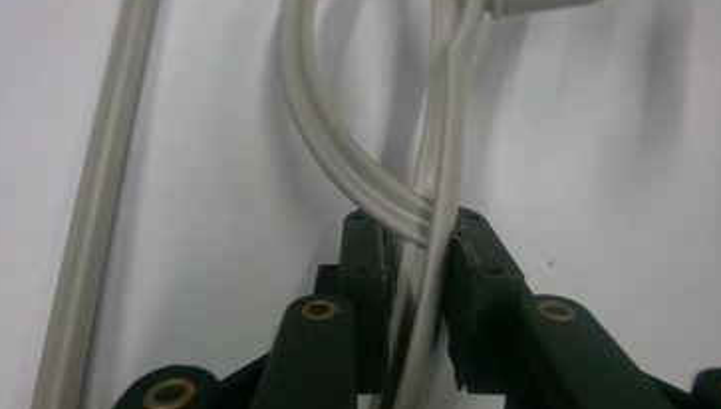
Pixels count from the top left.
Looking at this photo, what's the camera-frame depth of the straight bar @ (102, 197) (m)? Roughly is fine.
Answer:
0.12 m.
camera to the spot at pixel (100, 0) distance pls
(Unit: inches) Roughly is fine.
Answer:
6 in.
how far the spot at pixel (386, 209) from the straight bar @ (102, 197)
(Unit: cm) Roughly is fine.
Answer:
8 cm.
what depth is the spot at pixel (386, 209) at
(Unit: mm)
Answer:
99 mm.
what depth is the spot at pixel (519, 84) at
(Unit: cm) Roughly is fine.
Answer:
13 cm.
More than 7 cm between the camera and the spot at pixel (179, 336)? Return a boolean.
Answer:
True
